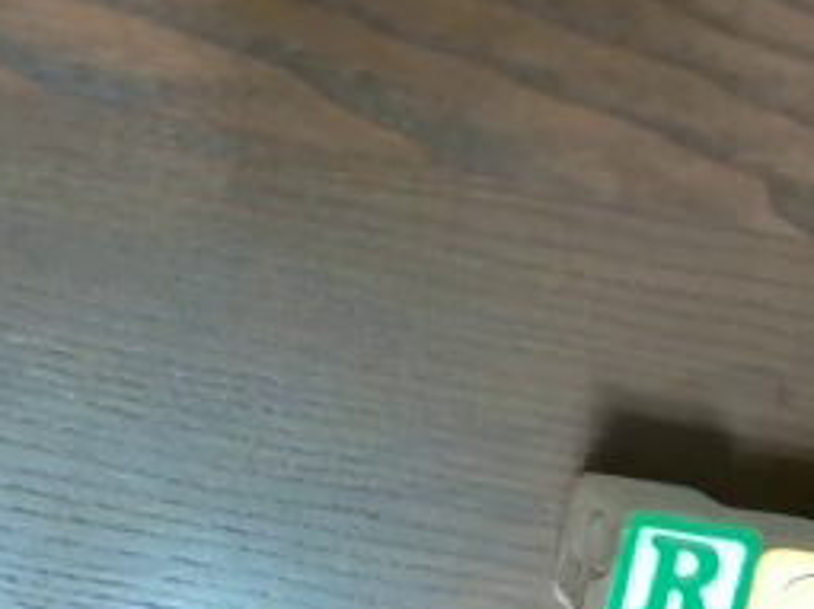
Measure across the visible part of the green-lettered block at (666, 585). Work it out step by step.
Actual span ≈ 2.8 cm
Edge pixels: (615, 575), (744, 600)
Span in the image = √((744 − 615)² + (600 − 575)²) = 131 px
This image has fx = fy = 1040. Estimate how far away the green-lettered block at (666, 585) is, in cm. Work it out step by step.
Depth = focal length × actual span / span in the image = 1040 × 2.8 / 131 = 22.2 cm
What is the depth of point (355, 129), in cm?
22.4
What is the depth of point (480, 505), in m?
0.237
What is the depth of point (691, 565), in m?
0.209
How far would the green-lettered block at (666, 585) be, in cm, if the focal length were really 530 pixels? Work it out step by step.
Depth = focal length × actual span / span in the image = 530 × 2.8 / 131 = 11.3 cm
